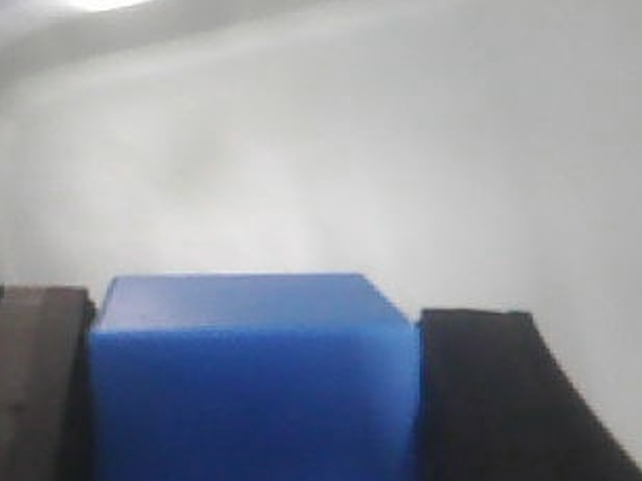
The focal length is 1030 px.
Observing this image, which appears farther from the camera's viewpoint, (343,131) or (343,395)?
(343,131)

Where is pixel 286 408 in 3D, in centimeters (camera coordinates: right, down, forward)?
(-0.3, 1.6, 10.4)

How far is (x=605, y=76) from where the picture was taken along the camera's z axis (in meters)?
0.227

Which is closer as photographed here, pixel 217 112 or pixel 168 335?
pixel 168 335

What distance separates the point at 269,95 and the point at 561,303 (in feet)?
0.250

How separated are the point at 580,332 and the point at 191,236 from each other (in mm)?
84

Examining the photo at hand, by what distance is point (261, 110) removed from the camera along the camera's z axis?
0.231m

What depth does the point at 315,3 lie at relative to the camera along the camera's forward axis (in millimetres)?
229

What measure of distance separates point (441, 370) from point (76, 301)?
0.038 metres

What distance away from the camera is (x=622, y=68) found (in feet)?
0.746

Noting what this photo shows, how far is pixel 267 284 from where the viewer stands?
126 mm

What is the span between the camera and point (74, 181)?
22.5cm

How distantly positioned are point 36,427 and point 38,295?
0.84 inches

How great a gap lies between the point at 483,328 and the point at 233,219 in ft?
0.408

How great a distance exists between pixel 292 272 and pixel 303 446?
4.92 inches

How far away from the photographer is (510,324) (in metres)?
0.113

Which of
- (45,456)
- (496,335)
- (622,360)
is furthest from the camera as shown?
(622,360)

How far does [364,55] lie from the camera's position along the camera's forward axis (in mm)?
233

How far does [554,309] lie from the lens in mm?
225

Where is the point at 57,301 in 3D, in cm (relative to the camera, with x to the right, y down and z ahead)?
(-2.7, 0.6, 10.7)

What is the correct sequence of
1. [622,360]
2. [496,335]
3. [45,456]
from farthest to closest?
[622,360] → [496,335] → [45,456]

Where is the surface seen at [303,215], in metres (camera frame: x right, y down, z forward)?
(-0.004, -0.006, 0.230)

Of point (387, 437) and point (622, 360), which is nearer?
point (387, 437)
